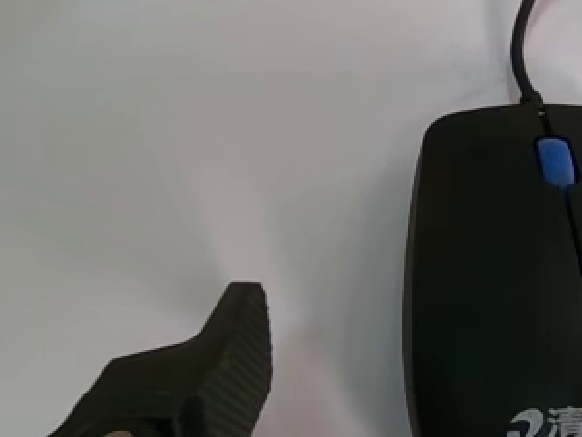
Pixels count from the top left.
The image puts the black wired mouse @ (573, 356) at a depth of 13.5 cm.
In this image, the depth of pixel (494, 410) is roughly 13.5 cm.
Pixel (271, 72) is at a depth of 21.5 cm.
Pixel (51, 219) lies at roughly 20.0 cm from the camera.
